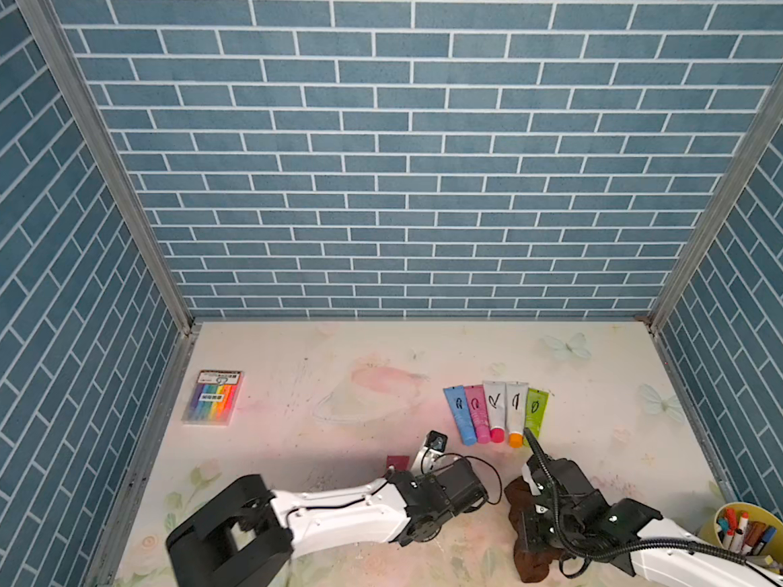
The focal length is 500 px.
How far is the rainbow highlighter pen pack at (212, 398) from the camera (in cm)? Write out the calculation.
Real size ≈ 12.5 cm
Opposite edges: (205, 425), (219, 370)
Size in pixels = sqrt((219 - 205)^2 + (425 - 370)^2) = 57 px
Depth = focal length * real size / size in pixels = 500 * 12.5 / 57 = 109.6 cm
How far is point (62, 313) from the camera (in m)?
0.825
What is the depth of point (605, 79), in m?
0.838
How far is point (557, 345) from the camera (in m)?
1.199
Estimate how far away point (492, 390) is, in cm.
108.4
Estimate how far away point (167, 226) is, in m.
1.061
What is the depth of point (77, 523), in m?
0.862
